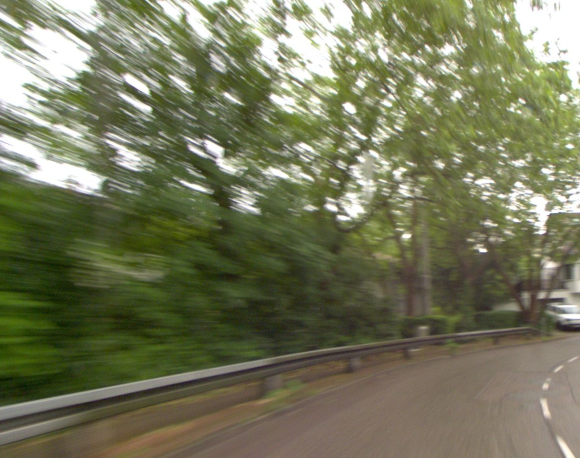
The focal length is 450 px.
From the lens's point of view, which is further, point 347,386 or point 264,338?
point 264,338

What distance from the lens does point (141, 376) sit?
875cm

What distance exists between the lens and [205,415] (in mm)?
7771

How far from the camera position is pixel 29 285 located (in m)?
7.26

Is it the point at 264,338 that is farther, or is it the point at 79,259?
the point at 264,338

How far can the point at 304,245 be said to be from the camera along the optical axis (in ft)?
40.7

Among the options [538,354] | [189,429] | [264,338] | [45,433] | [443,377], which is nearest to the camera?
[45,433]

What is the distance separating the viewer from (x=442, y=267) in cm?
3323

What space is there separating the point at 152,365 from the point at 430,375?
7.52 meters

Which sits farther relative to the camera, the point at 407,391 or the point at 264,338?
the point at 264,338

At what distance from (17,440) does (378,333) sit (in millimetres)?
14318

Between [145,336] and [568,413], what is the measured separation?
8.00 metres

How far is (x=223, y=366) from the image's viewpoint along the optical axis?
10.3 metres

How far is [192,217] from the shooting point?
9288 mm

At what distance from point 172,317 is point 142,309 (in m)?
0.87

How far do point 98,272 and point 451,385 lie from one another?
8036 mm

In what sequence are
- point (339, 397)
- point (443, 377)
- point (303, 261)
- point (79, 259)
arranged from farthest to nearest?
point (443, 377) → point (303, 261) → point (339, 397) → point (79, 259)

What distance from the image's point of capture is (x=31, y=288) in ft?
23.0

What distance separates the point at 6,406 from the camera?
6.92 meters

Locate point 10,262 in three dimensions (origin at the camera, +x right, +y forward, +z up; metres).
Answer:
(-3.51, 6.86, -0.53)

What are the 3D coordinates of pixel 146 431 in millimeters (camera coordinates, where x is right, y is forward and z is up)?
(-2046, 6738, -2963)

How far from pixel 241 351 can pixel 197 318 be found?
1573mm

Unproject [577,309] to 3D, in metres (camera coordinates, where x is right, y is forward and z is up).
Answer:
(22.05, 30.43, -5.74)
